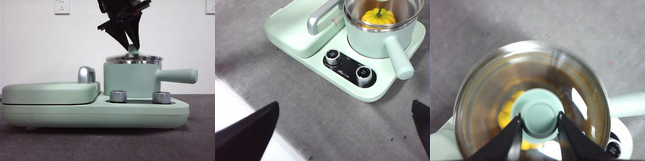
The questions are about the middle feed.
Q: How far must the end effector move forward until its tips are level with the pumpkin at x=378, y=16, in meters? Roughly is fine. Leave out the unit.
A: 0.32
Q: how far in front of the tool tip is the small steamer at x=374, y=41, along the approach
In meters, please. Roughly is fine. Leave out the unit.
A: 0.25
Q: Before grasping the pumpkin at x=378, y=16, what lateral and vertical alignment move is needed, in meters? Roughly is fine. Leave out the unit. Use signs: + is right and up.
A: [0.08, 0.02]
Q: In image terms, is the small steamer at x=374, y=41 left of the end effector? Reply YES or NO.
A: NO
